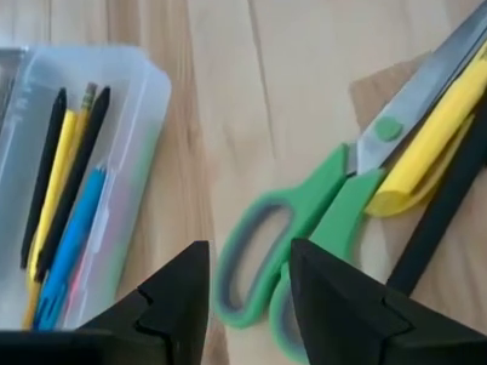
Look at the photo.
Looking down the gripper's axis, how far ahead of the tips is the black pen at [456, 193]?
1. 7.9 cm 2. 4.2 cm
2. 4.2 cm
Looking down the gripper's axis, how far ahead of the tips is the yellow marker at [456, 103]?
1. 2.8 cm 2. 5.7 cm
2. 5.7 cm
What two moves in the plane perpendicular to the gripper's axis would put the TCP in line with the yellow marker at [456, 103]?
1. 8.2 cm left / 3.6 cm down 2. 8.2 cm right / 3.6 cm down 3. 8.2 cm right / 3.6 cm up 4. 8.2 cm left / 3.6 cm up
3. 8.2 cm right / 3.6 cm up
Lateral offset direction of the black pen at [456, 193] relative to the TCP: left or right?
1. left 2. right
2. right
